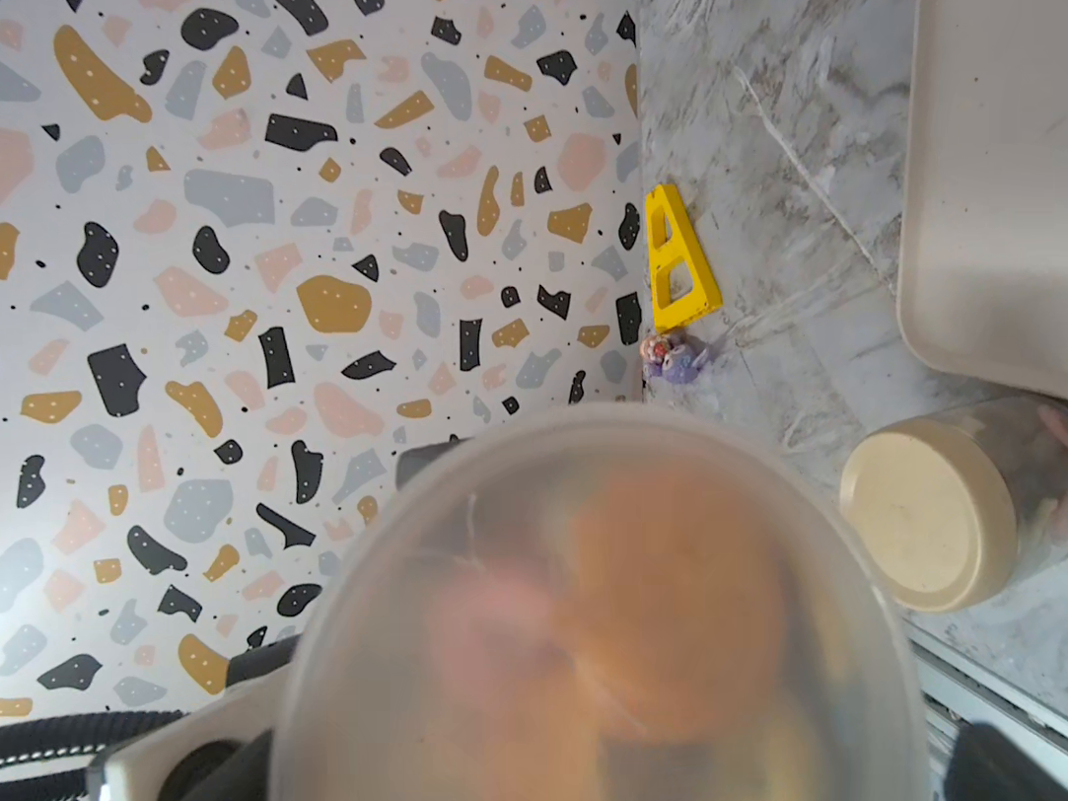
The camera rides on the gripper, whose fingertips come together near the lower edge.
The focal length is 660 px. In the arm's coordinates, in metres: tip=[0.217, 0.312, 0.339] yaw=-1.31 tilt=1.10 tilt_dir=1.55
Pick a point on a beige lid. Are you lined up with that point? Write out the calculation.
Beige lid: at (936, 514)
Spot straight below the gripper: (632, 761)
Error right in the picture ≈ -0.108 m, ignoring height (the point only appears right of the landing spot because of the viewpoint)
Error up in the picture ≈ -0.046 m, ignoring height (the point only appears above the landing spot because of the viewpoint)
Picture right, in the arm's axes = (cos(yaw), sin(yaw)) = (cos(-1.31), sin(-1.31)) = (0.258, -0.966)
Picture up, in the arm's axes = (-sin(yaw), cos(yaw)) = (0.966, 0.258)
Move = error right * picture right + error up * picture up = -0.108 * (0.258, -0.966) + (-0.046) * (0.966, 0.258) = (-0.072, 0.092) m
Target = tip + move = (0.217, 0.312) + (-0.072, 0.092) = (0.145, 0.404) m
Length of the move = sqrt((-0.072)^2 + 0.092^2) = 0.117 m
Lined up (within 0.02 m)? 0.117 >= 0.02, so no
